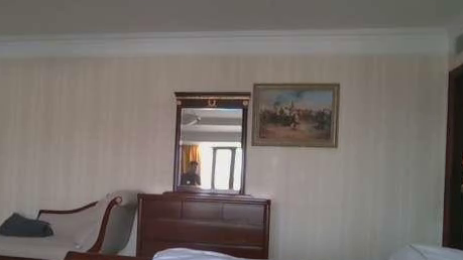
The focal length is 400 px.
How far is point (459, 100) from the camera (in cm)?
326.3
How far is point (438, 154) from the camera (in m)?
3.407
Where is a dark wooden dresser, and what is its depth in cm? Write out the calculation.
Pixel: (229, 224)
Edges: (138, 224), (268, 225)
Size in pixels = sqrt((268 - 138)^2 + (225 - 224)^2) = 130 px
Real size: about 108.4 cm
Depth = focal length * real size / size in pixels = 400 * 108.4 / 130 = 333.5 cm
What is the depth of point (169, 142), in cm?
379.7
